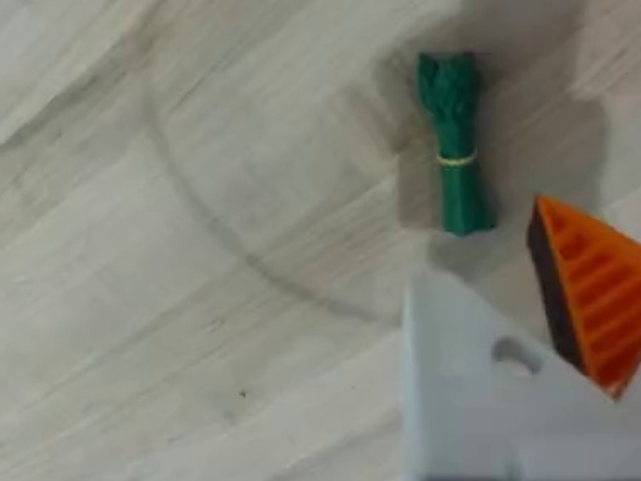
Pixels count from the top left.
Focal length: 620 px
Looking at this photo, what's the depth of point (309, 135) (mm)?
about 356 millimetres

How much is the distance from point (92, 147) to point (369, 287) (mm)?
about 184 millimetres

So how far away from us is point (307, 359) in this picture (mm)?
about 390 millimetres

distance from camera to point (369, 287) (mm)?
about 372 millimetres

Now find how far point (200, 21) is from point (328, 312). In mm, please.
about 183 millimetres

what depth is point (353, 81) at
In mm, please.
about 343 millimetres

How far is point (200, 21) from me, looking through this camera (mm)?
about 351 millimetres

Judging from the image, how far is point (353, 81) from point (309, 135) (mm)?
about 40 millimetres

